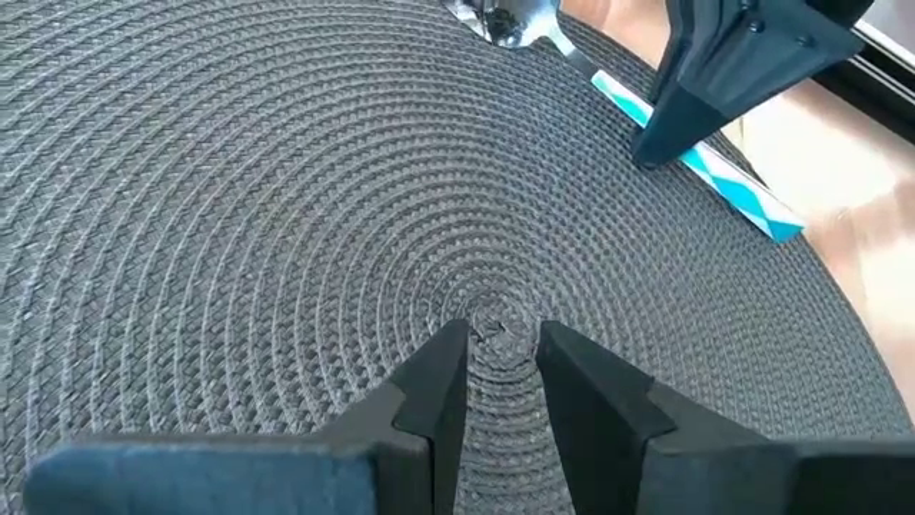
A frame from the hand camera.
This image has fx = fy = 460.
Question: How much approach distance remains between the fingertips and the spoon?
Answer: 14.3 centimeters

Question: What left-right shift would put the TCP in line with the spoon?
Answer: right 1.2 centimeters

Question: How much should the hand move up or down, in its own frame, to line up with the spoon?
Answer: up 8.7 centimeters

